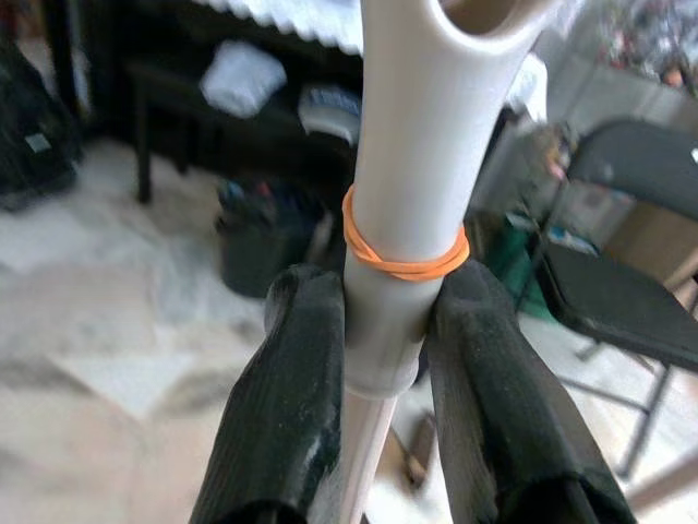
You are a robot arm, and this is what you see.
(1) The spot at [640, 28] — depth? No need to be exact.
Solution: The spot at [640, 28] sits about 134 cm away.
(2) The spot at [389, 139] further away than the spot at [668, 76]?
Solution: no
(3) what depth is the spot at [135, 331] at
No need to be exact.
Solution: It's about 101 cm away.
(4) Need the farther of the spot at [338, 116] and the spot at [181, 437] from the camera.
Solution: the spot at [338, 116]
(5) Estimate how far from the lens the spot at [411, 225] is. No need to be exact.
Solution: I'd estimate 7 cm.
